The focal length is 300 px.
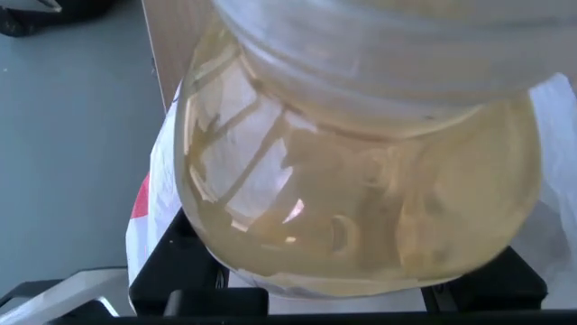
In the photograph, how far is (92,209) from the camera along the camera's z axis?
0.909m

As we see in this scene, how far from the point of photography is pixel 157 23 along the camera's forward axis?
1.232 ft

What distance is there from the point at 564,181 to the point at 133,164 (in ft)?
3.568

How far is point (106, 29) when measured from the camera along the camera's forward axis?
4.491 ft

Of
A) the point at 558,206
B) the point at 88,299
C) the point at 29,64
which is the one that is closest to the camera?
the point at 558,206

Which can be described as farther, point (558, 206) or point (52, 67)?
point (52, 67)

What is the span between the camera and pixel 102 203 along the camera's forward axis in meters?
0.923

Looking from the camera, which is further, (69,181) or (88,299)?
(69,181)

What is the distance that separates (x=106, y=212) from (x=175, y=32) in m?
0.760

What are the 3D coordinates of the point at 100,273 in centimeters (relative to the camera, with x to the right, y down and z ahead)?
(-40.9, 24.6, 63.4)

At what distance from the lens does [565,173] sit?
0.616ft

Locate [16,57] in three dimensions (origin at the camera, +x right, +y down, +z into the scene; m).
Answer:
(-1.121, -0.429, 1.200)

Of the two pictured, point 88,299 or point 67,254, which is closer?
point 88,299

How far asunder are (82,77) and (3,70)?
287 mm

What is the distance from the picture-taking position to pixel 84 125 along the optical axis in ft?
3.500

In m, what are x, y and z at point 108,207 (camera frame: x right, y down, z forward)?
(-0.567, 0.145, 0.920)

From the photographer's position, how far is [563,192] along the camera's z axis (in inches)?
7.24

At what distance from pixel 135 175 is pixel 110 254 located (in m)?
0.265

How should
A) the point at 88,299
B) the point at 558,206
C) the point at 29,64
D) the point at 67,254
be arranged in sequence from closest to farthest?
1. the point at 558,206
2. the point at 88,299
3. the point at 67,254
4. the point at 29,64

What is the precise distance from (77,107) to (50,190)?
34.7 centimetres

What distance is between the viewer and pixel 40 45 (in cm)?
125.2

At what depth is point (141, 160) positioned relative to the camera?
1025mm

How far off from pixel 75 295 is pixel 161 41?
1.874 feet
